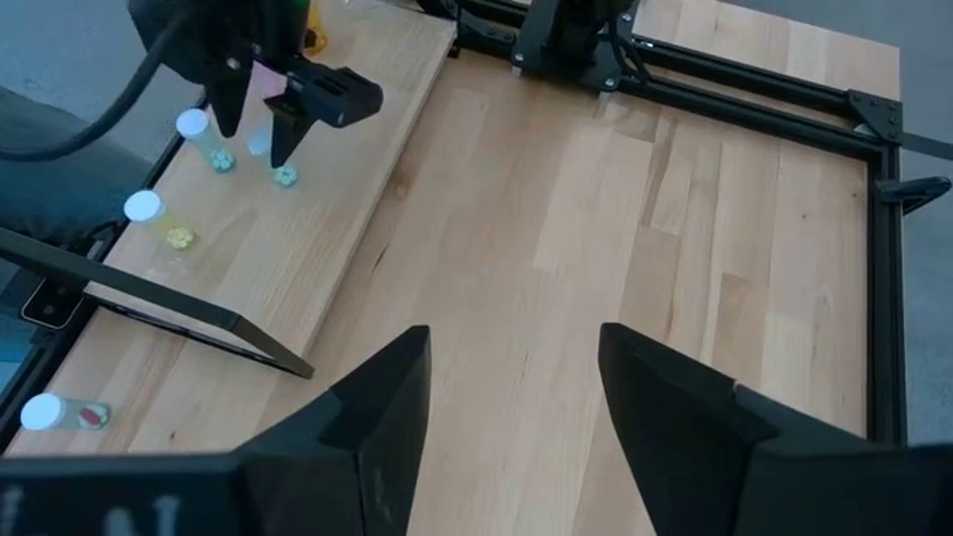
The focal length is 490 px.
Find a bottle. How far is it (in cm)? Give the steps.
Position in the image: (194, 124)
Edges: (182, 112), (233, 166)
Size in pixels = sqrt((233 - 182)^2 + (166 - 112)^2) = 74 px
Actual size: about 6.4 cm
Distance from the camera = focal length * actual size / size in pixels = 490 * 6.4 / 74 = 42.4 cm
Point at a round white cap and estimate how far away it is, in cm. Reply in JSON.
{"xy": [45, 410], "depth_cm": 35.5}
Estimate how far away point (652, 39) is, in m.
0.579
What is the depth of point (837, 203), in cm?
52.8
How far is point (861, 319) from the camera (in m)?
0.478
